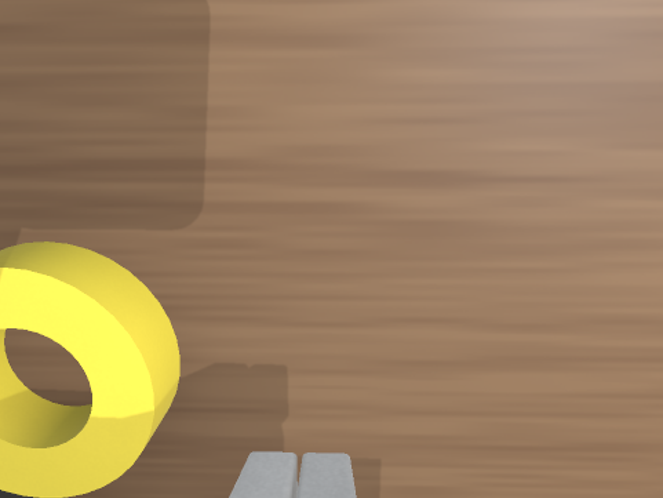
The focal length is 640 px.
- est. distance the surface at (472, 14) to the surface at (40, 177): 107 millimetres
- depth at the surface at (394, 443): 171 millimetres
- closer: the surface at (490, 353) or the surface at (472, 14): The surface at (472, 14)
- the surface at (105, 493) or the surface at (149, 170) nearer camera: The surface at (149, 170)
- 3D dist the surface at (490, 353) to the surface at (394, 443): 36 millimetres
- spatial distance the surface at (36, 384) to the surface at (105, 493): 38 millimetres
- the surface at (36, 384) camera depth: 176 millimetres
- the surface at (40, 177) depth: 158 millimetres
